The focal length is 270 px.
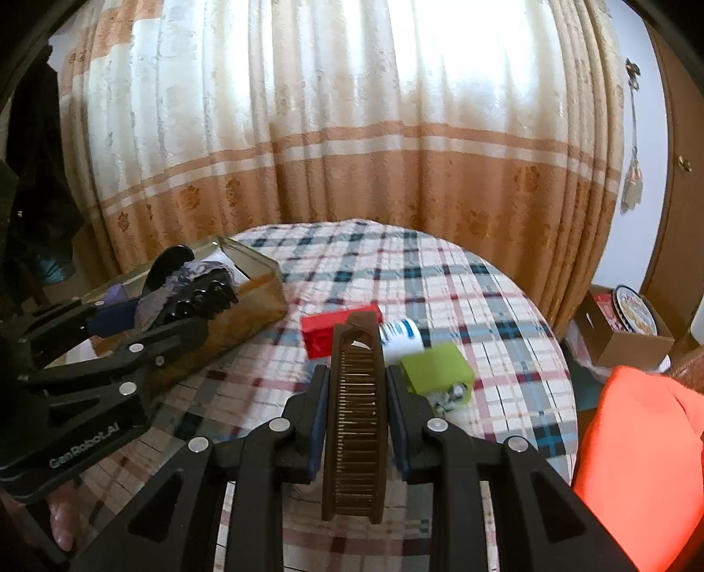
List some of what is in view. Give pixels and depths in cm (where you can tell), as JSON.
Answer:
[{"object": "green box", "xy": [436, 368], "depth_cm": 15.5}, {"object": "cardboard box", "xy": [625, 326]}, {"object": "orange cloth", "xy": [638, 462]}, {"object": "red box", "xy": [320, 333], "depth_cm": 19.9}, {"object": "white bottle", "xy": [403, 339], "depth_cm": 17.6}, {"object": "brown comb", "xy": [355, 418], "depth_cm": 10.0}]

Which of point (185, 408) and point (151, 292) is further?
point (185, 408)

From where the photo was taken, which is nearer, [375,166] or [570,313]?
[375,166]

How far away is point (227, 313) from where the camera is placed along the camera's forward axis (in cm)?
21.0

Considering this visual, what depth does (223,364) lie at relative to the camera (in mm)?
211

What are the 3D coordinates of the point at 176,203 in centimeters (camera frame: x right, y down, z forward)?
(-53.6, -29.9, 64.3)

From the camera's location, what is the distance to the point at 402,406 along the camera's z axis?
86mm

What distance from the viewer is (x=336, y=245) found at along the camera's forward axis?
38.7cm

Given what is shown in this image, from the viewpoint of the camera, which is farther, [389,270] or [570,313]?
[570,313]

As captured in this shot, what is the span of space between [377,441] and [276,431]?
0.04m

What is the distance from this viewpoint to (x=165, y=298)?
120mm

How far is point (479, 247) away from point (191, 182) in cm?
85.5

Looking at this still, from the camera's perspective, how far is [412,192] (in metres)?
0.57

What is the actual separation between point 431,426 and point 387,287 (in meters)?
0.23

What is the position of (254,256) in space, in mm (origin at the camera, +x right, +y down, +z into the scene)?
(-111, -52, 282)

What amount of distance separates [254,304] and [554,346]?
0.869 feet

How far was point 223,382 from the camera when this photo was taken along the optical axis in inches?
7.67

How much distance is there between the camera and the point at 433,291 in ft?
0.89
